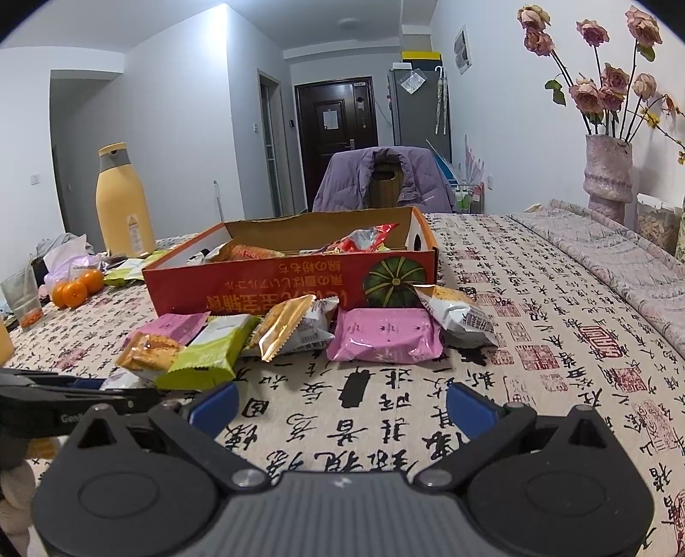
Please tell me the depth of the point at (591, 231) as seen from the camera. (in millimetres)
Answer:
502
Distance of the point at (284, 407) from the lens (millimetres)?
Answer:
214
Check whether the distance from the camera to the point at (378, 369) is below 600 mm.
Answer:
Yes.
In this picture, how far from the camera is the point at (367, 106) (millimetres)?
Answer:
4026
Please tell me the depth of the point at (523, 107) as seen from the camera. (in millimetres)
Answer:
1052
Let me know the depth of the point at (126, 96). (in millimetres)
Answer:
2205
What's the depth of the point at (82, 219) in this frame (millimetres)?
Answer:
2872
